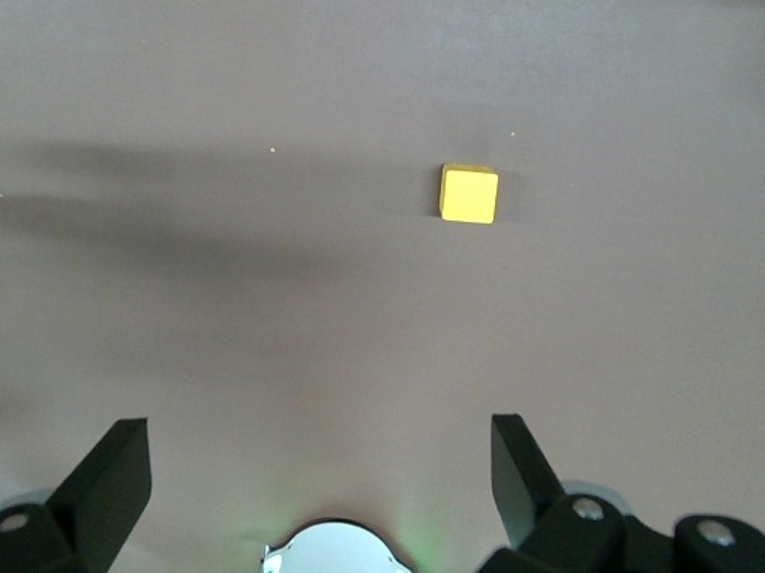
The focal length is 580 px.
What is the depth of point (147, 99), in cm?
60.8
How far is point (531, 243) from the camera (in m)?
0.611
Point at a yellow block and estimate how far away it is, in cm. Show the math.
Pixel: (470, 186)
Edges: (466, 220), (471, 165)
Apparent size = √((471 - 466)² + (220 - 165)²) = 55 px
True size ≈ 5.3 cm
Distance from the camera = focal length × true size / apparent size = 580 × 5.3 / 55 = 55.9 cm
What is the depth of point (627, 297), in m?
0.616
